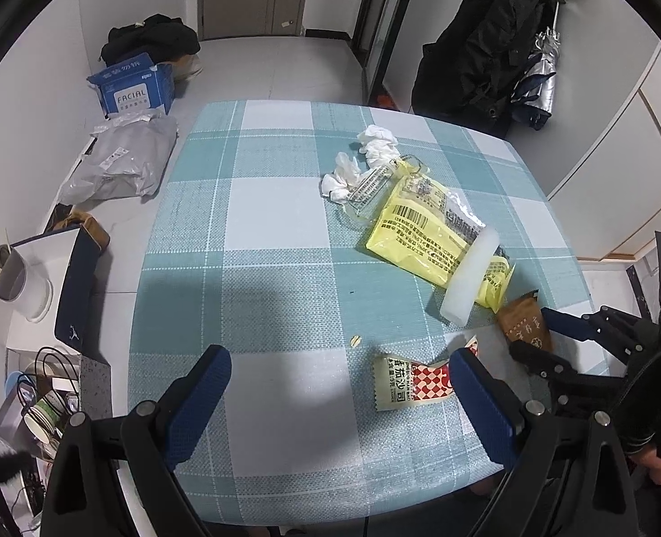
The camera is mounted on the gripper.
which is nearer, pixel 409,369 or pixel 212,466
pixel 212,466
Depth reading at pixel 203,457, in cm?
approx. 11.6 cm
From the camera's point of view, which is nearer: pixel 475,339 or pixel 184,155?
pixel 475,339
Which is nearest the camera out of pixel 158,382 and pixel 233,132?
pixel 158,382
So how far is pixel 203,457 from pixel 409,369, in cm?
approx. 13.1 cm
